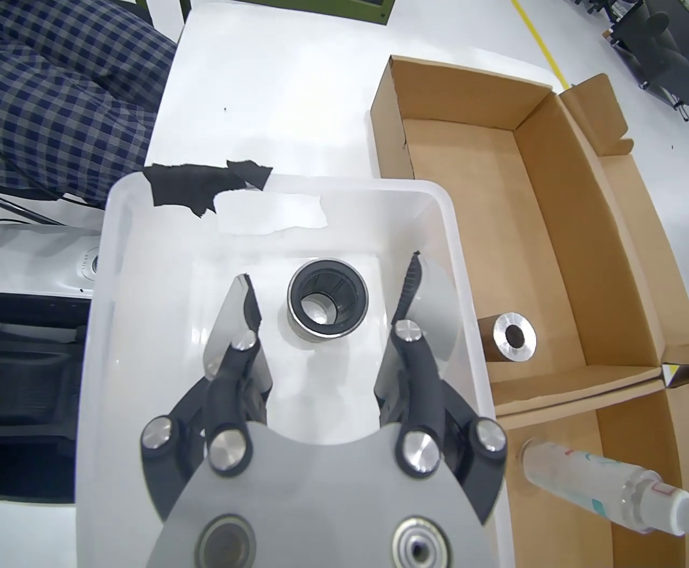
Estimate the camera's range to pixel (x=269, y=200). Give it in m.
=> 0.159
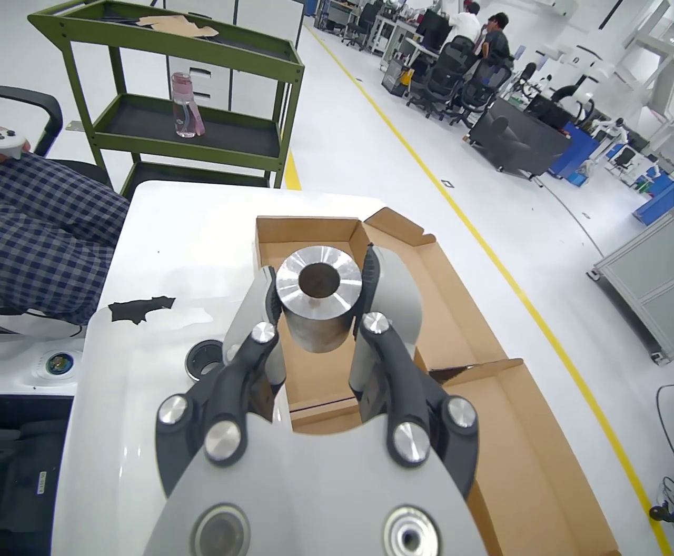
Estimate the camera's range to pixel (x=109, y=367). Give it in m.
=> 0.305
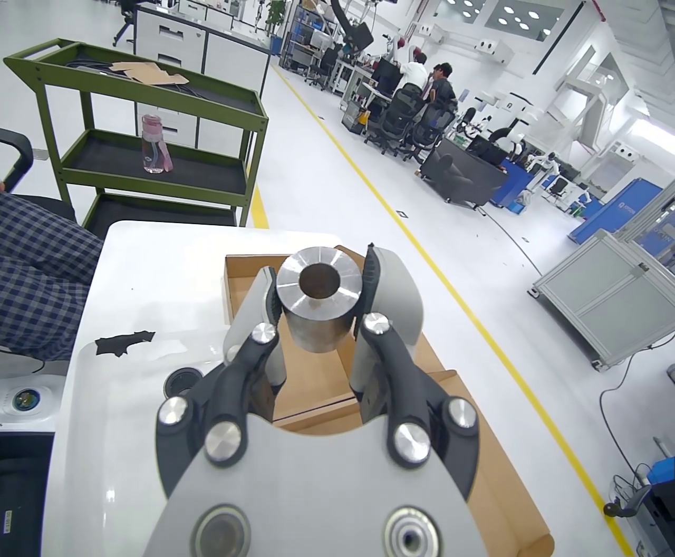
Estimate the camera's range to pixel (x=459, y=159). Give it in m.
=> 3.085
